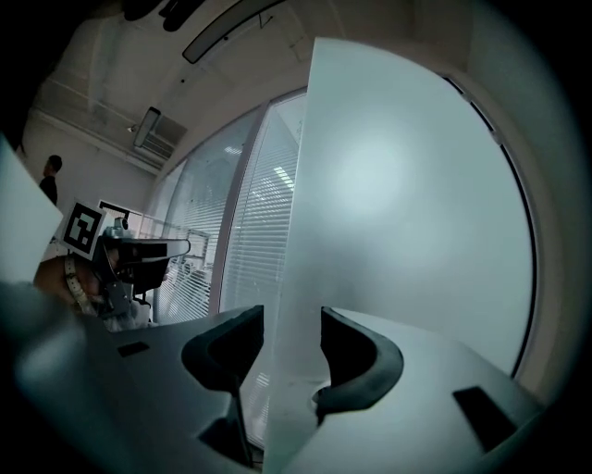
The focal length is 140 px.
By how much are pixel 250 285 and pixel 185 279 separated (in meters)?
0.577

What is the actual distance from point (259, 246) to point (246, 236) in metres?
0.090

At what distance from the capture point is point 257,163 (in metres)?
0.697

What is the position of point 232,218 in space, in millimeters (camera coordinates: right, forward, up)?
(-299, 651, 90)

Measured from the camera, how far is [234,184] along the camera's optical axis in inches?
27.76

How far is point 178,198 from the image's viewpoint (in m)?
1.144

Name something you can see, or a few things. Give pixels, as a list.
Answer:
- door (398, 185)

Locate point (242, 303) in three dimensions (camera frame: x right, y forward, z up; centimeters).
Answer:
(-21.3, 53.8, -27.9)

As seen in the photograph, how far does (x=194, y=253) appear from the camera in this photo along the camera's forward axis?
0.756 m

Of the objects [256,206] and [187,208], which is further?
[187,208]

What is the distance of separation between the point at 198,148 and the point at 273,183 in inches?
56.26

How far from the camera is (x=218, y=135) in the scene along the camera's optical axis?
107.4cm

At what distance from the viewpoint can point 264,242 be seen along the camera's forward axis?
564 millimetres

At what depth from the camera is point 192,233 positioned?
81.3 centimetres

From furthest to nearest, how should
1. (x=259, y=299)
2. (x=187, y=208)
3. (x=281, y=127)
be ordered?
(x=187, y=208) > (x=281, y=127) > (x=259, y=299)

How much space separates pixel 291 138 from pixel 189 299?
1105 mm

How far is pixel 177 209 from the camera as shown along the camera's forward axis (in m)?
1.078
